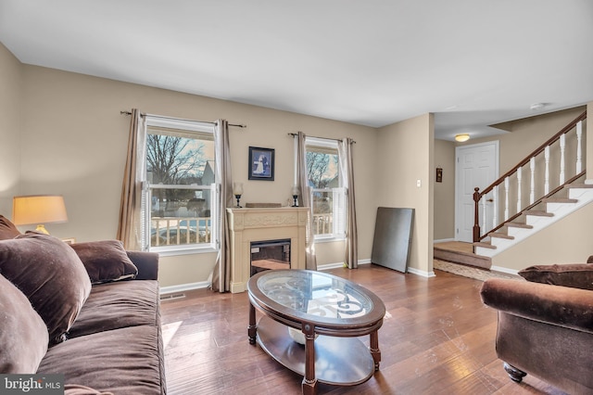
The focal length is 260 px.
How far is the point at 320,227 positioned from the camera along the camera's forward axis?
14.9 feet

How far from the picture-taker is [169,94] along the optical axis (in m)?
3.28

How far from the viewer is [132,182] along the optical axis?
2992 millimetres

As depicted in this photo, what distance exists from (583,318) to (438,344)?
103 cm

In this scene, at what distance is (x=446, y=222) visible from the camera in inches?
232

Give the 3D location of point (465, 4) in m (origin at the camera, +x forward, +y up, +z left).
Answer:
(1.76, 1.29, -1.13)

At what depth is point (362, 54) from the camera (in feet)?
7.87

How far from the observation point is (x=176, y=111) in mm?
3314

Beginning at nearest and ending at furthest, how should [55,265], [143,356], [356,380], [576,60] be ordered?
[143,356] → [55,265] → [356,380] → [576,60]

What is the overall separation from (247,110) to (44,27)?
2112mm

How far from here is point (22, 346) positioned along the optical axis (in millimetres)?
883

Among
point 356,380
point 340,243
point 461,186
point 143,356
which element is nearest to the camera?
point 143,356

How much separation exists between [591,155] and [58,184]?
6407 millimetres

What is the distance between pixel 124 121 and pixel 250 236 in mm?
2006

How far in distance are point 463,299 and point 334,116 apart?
3.10 metres

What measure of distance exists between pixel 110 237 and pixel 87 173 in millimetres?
742

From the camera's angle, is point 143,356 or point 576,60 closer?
point 143,356

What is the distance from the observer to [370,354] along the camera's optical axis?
1864 mm

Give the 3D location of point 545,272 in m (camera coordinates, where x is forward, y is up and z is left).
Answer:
(1.74, -0.49, -1.64)

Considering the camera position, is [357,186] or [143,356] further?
[357,186]

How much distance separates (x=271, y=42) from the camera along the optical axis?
7.29 feet

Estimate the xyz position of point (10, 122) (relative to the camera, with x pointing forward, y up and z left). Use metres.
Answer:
(2.43, 0.69, 2.63)

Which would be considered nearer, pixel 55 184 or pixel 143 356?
pixel 143 356
